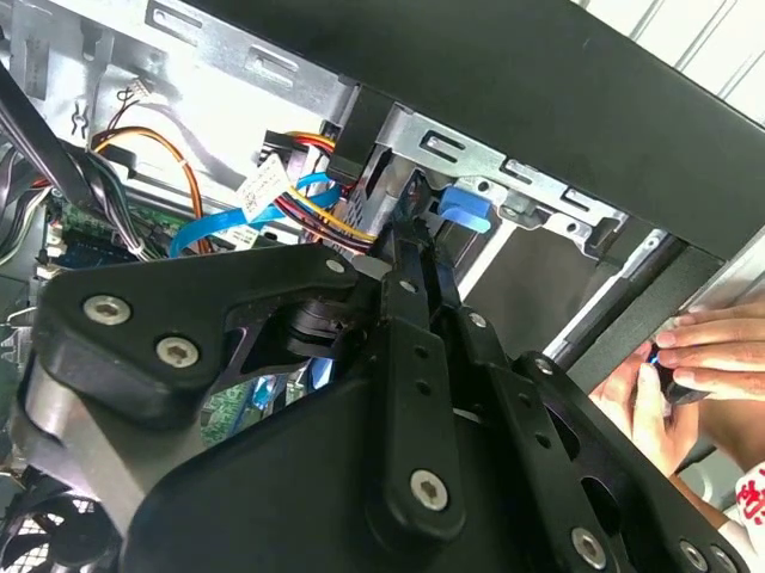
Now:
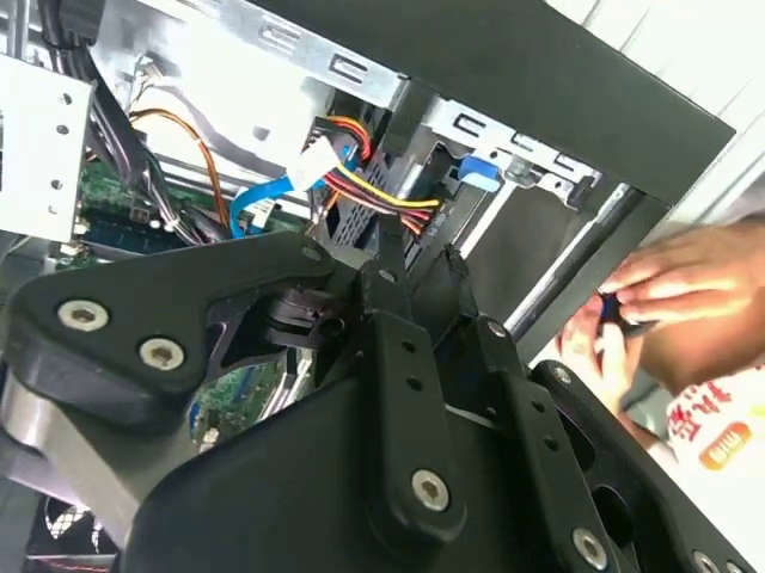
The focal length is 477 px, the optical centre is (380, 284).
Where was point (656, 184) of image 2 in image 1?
[703, 233]
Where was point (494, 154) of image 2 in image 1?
[484, 185]
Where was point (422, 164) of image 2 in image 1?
[397, 195]
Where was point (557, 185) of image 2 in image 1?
[570, 228]
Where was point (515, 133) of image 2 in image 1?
[506, 158]
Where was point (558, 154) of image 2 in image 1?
[567, 188]
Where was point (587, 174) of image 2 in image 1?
[608, 216]
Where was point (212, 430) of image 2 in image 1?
hidden
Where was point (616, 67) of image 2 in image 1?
[644, 72]
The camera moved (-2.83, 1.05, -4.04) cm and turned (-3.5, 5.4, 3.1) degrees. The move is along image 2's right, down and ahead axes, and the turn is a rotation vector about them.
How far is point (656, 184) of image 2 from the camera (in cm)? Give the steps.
In image 1: (703, 233)
Lens distortion: small
Without the rotation = (703, 233) rotated by (3.5, -5.4, -3.1) degrees = (640, 192)
Disparity in x = 640 - 656 = -16 px
Pixels from centre = 640 - 380 = 260 px
Depth = (focal length * move right - pixels from centre * move ahead) / disparity = (477 * (-2.83) - 260 * (-4.04)) / (-16) = (-1349.91 - (-1050.4)) / (-16) = -299.51 / (-16) = 18.7 cm
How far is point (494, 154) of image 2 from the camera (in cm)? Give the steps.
In image 1: (484, 185)
Lens distortion: small
Without the rotation = (484, 185) rotated by (3.5, -5.4, -3.1) degrees = (433, 152)
Disparity in x = 433 - 494 = -61 px
Pixels from centre = 433 - 380 = 53 px
Depth = (focal length * move right - pixels from centre * move ahead) / disparity = (477 * (-2.83) - 53 * (-4.04)) / (-61) = (-1349.91 - (-214.12)) / (-61) = -1135.79 / (-61) = 18.6 cm
